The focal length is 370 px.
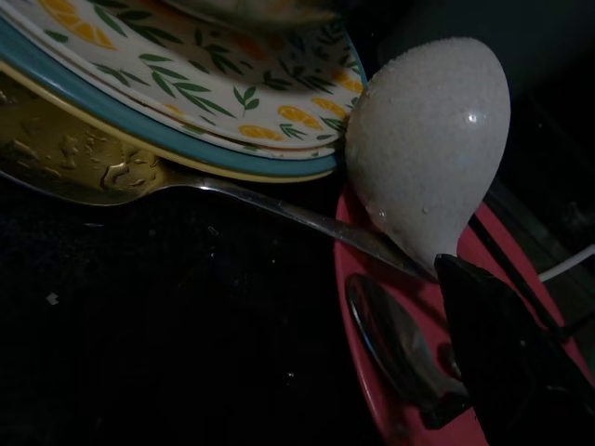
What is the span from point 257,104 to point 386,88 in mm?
49

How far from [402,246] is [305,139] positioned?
0.056m

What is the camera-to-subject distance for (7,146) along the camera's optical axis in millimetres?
95

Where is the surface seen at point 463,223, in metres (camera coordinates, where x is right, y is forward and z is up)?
(0.059, 0.132, 0.003)

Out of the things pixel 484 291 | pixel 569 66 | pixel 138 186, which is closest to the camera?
pixel 484 291

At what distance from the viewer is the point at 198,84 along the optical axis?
0.129m

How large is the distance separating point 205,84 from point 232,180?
3.7cm

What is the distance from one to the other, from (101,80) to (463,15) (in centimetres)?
24.8

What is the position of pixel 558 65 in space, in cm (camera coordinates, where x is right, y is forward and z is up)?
(18.6, 26.1, 11.9)

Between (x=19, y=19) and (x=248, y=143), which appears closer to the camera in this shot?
(x=19, y=19)

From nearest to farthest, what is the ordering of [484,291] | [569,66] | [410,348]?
1. [484,291]
2. [410,348]
3. [569,66]

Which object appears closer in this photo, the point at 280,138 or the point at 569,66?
the point at 280,138

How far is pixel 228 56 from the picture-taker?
147 mm

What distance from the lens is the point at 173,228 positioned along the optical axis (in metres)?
0.119

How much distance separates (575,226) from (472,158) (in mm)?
498

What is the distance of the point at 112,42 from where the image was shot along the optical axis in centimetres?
11.3

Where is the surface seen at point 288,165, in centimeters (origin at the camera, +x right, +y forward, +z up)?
(-0.4, 13.6, 2.4)

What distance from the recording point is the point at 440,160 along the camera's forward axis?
0.394 feet

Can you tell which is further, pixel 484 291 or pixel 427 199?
pixel 427 199

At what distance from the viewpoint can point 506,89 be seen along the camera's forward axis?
0.385 ft

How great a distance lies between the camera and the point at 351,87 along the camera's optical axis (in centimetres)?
18.8

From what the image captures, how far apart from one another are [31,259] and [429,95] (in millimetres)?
124

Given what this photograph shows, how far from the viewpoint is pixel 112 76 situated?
10.1 cm
